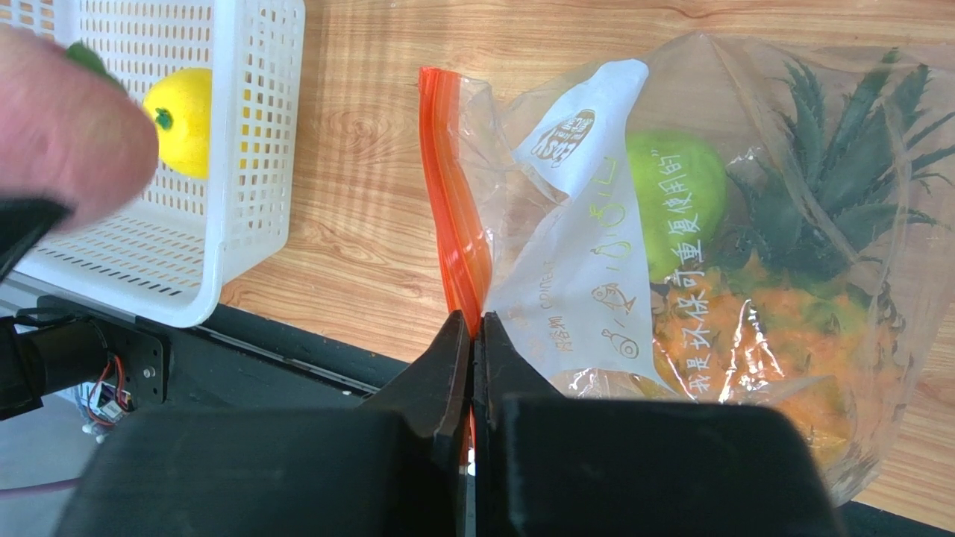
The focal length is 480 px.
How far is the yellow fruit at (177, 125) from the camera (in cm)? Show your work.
Real size: about 6.7 cm
Endpoints: (177, 71), (177, 171)
Apparent size = 171 - 71 = 100 px
Distance = focal length * real size / apparent size = 480 * 6.7 / 100 = 32.2 cm
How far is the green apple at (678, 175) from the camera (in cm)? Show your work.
Real size: about 7.1 cm
Endpoints: (670, 129), (694, 261)
Apparent size = sqrt((694 - 670)^2 + (261 - 129)^2) = 134 px
Distance = focal length * real size / apparent size = 480 * 7.1 / 134 = 25.4 cm
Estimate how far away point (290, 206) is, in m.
0.38
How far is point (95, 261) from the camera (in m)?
0.36
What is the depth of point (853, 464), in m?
0.25
